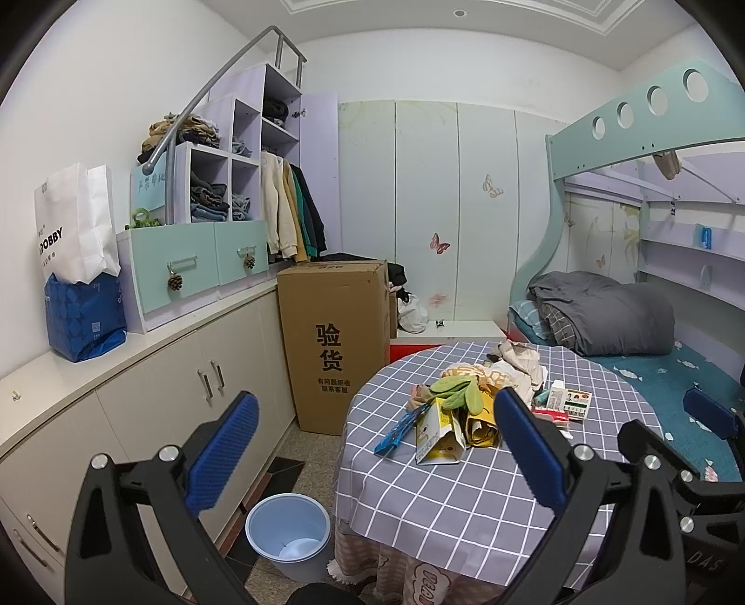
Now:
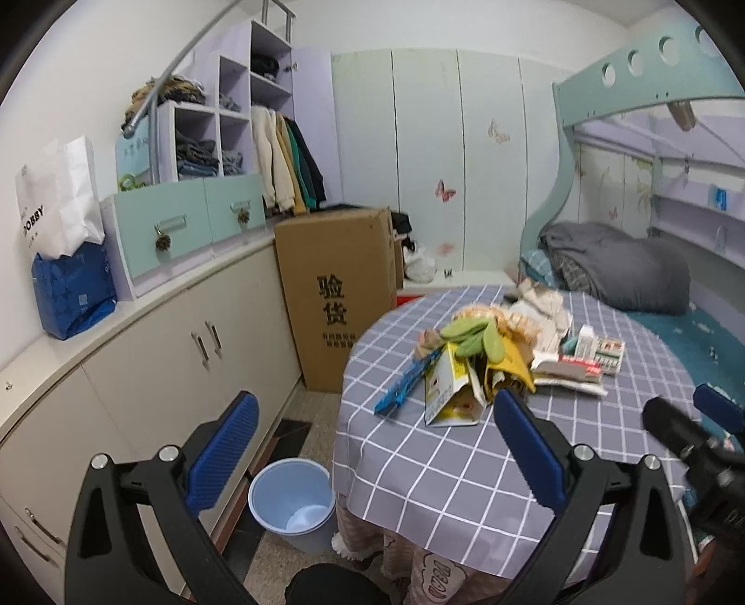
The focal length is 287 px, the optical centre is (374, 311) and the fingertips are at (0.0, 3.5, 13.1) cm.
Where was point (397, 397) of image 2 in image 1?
[393, 441]
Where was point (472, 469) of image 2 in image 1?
[454, 497]
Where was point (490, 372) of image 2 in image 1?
[470, 421]
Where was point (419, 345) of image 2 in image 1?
[412, 397]
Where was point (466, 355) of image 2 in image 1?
[451, 408]
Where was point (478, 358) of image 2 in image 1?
[461, 410]
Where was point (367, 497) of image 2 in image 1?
[368, 519]
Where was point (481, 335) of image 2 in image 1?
[464, 391]
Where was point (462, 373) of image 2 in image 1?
[447, 423]
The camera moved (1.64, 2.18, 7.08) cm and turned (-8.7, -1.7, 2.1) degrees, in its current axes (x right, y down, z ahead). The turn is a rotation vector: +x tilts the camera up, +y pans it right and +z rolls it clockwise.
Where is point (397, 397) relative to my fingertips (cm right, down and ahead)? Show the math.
Match in image 1: (393, 441)
Lens distortion: small
With the camera's turn undone = (393, 441) rotated by (8.7, 1.7, -2.1) degrees = (404, 391)
Parallax in x = 404 - 397 = 7 px, too small to triangulate
Depth by eye ≈ 27.8 cm
Right of the camera ≈ 2.2 cm
Down from the camera ≈ 8.6 cm
Offset = (right, down, depth) - fingertips = (2.2, 8.6, 27.8) - (0.0, 3.5, 13.1) = (2.2, 5.1, 14.7) cm
Would closing now pinch that exact spot? no
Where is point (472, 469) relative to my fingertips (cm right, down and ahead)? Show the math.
Match in image 1: (454, 497)
Lens distortion: too large to triangulate
Depth by eye ≈ 22.0 cm
Right of the camera ≈ 8.8 cm
Down from the camera ≈ 14.3 cm
Offset = (right, down, depth) - fingertips = (8.8, 14.3, 22.0) - (0.0, 3.5, 13.1) = (8.8, 10.8, 8.9) cm
Would closing now pinch that exact spot? no
